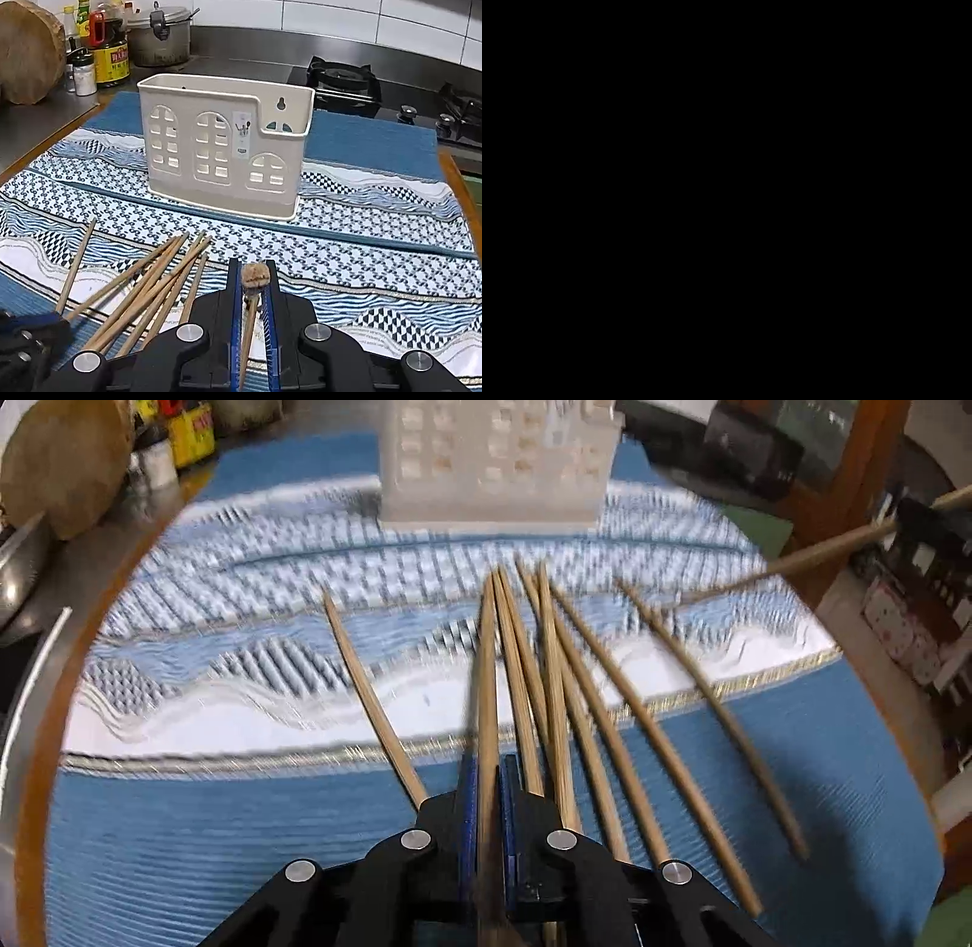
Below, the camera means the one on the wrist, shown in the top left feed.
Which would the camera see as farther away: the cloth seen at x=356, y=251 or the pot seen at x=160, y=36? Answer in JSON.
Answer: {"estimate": "pot"}
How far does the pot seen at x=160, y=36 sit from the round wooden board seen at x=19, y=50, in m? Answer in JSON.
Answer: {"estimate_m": 0.394}
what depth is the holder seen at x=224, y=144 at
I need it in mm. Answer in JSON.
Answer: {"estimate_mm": 345}
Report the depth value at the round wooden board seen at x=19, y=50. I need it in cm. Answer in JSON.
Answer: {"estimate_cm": 66.2}
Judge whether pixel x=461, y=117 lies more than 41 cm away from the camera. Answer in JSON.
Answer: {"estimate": true}
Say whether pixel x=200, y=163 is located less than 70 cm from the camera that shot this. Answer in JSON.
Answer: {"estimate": true}
